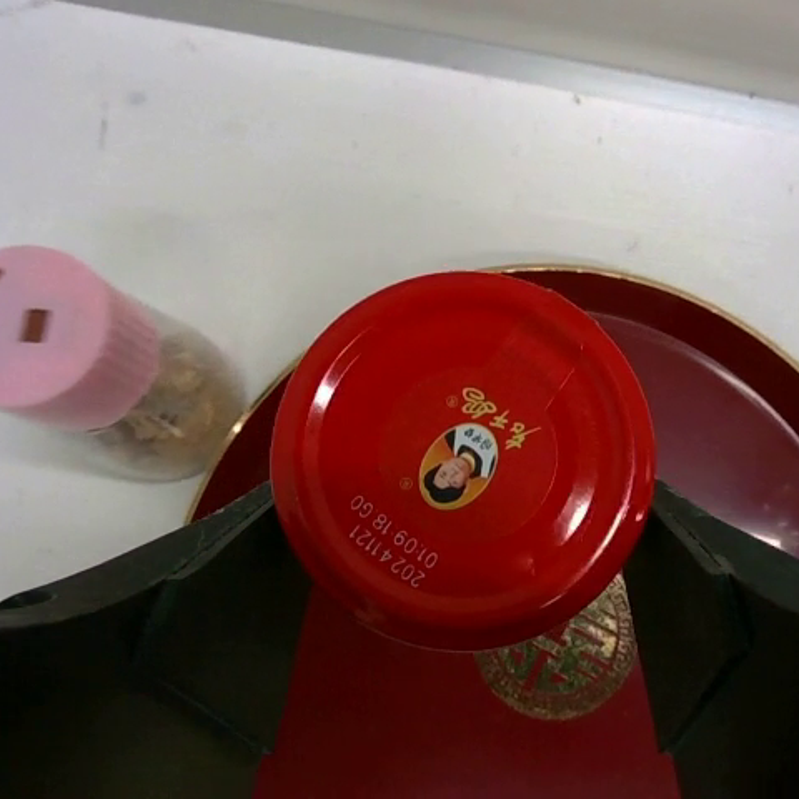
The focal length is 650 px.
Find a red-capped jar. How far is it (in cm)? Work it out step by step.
Pixel: (465, 458)
Edge pixels: (272, 461), (653, 461)
Span in the image = 653 - 272 = 381 px
True span: about 6.3 cm
Depth = focal length * true span / span in the image = 650 * 6.3 / 381 = 10.7 cm
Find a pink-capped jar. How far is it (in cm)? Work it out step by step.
Pixel: (70, 353)
Edge pixels: (60, 429), (126, 296)
Span in the image = sqrt((126 - 60)^2 + (429 - 296)^2) = 148 px
True span: about 4.3 cm
Depth = focal length * true span / span in the image = 650 * 4.3 / 148 = 18.9 cm
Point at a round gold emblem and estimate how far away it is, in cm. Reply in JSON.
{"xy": [558, 674], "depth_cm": 26.3}
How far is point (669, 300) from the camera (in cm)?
28.3
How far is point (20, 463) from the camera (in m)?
0.266
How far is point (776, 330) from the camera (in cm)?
31.0
